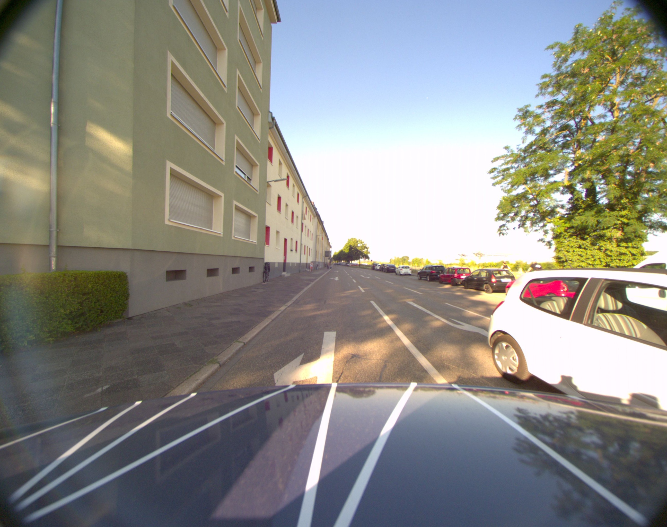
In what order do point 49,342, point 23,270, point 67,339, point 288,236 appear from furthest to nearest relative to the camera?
point 288,236, point 23,270, point 67,339, point 49,342

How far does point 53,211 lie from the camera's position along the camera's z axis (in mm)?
4597

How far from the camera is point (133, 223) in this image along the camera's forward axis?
5.43 metres

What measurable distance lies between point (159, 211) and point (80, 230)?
1618mm

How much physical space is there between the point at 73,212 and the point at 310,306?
6.56 m

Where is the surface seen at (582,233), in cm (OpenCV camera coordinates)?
(1540, -203, 1453)

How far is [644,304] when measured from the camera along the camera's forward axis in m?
1.84

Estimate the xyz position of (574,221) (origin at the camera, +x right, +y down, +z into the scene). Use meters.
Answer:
(14.95, -2.79, 14.63)

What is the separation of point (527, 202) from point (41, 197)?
25.5m

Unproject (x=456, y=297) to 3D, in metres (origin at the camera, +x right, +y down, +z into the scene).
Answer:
(6.55, 1.66, 12.56)

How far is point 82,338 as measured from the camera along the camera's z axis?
14.1 feet

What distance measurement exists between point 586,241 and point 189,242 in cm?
2121

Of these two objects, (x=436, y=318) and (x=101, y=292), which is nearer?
(x=101, y=292)

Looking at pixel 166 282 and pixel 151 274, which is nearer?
pixel 151 274

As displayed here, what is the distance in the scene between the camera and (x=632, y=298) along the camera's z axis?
1929 mm

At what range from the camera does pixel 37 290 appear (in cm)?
359

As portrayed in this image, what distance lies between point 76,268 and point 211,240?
13.2 feet

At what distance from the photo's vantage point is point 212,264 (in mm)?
8902

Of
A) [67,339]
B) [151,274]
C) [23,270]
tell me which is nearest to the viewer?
[67,339]

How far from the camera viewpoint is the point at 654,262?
635cm

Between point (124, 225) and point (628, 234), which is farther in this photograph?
point (628, 234)

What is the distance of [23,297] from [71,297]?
637 millimetres

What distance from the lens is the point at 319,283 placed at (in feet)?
58.4
